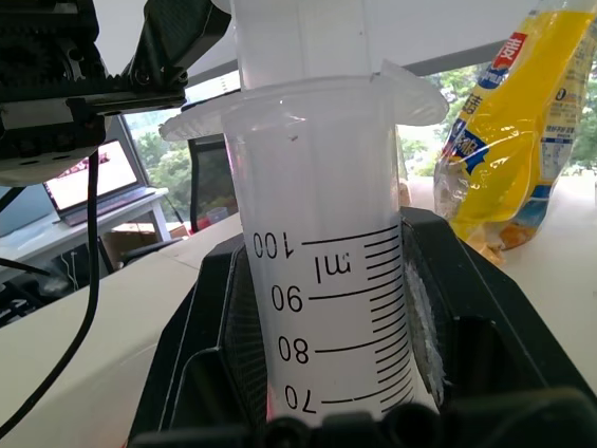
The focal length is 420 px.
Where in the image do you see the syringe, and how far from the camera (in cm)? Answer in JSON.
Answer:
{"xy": [331, 287], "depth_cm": 7.6}

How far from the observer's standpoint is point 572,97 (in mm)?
310

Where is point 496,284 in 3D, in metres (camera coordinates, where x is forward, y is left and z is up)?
(0.067, -0.031, -0.010)

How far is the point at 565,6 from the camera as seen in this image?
0.295 meters

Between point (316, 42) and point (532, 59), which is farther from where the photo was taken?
point (532, 59)

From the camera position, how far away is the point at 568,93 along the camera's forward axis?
1.011 ft

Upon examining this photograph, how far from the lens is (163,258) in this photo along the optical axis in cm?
63.2

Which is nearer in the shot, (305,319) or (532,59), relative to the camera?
(305,319)

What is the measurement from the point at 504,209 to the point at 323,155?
11.95 inches

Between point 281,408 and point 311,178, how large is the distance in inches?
1.90

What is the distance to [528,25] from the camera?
32.0 cm

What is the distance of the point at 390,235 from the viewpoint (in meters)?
0.080

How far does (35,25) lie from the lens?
0.126 meters

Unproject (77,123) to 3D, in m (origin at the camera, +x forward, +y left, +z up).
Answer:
(0.135, 0.073, 0.034)

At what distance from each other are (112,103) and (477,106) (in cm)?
31.6

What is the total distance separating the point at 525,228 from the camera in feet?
1.154

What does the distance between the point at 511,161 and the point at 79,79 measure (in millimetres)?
304
